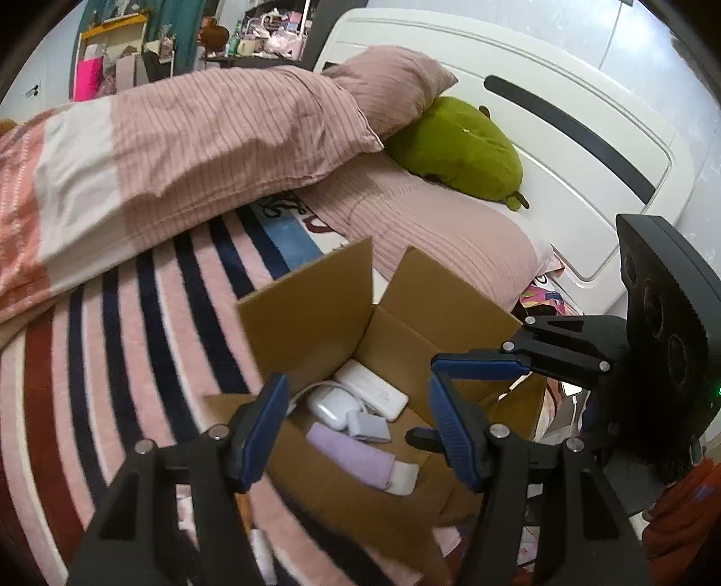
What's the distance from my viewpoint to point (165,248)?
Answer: Seen from the camera, point (165,248) lies at a depth of 37cm.
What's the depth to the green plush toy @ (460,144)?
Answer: The green plush toy @ (460,144) is at a depth of 49cm.
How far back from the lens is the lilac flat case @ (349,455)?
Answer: From where the picture was taken, the lilac flat case @ (349,455) is about 22cm away.
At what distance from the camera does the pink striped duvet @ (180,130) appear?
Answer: The estimated depth of the pink striped duvet @ (180,130) from the camera is 29cm.
